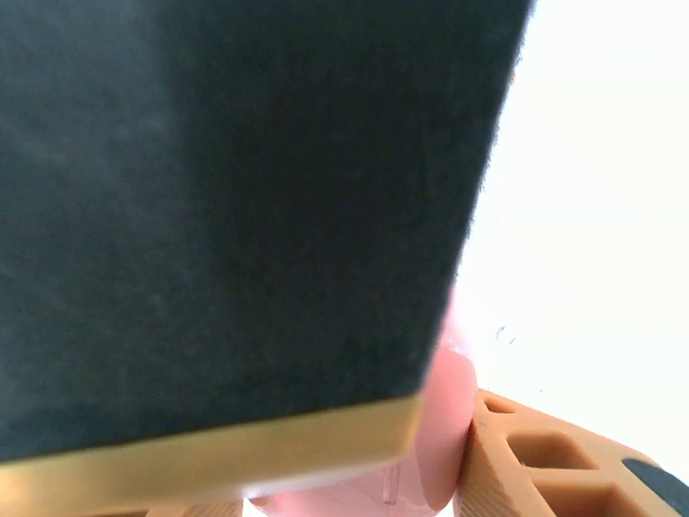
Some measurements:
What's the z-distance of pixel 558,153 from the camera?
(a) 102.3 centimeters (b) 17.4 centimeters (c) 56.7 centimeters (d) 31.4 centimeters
(c) 56.7 centimeters
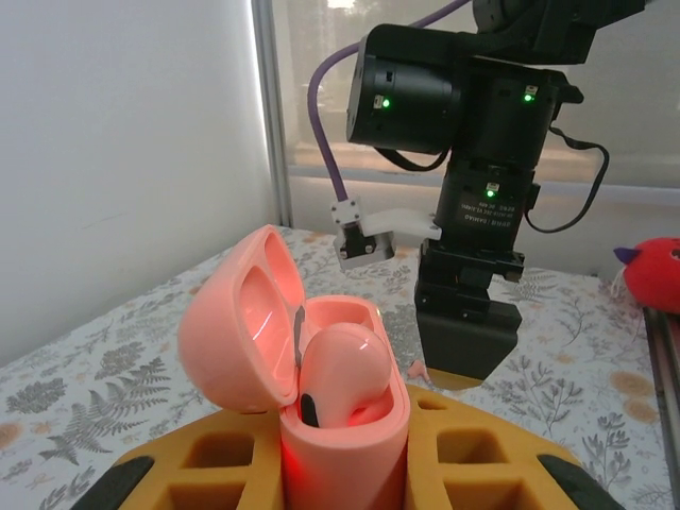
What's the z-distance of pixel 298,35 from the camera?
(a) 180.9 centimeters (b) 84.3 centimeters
(b) 84.3 centimeters
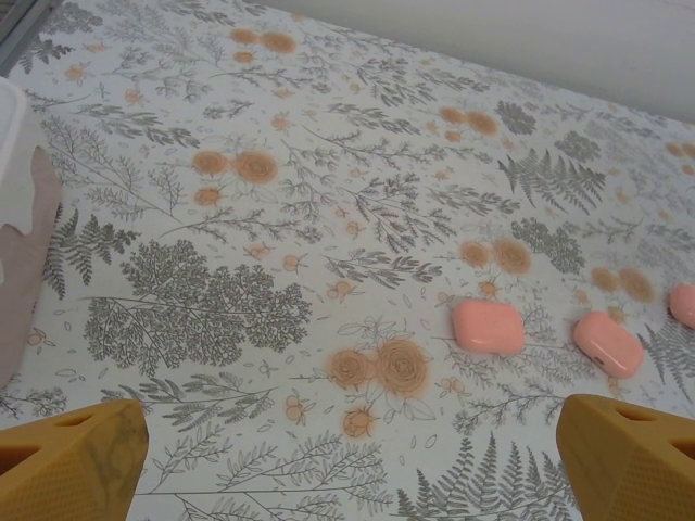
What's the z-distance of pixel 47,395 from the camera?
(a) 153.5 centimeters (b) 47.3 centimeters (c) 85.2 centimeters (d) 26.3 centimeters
(d) 26.3 centimeters
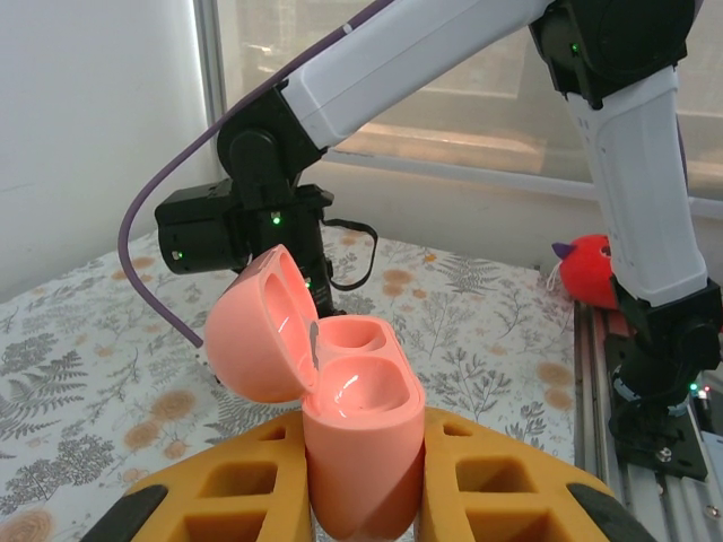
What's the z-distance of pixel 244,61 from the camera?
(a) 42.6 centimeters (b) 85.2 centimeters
(b) 85.2 centimeters
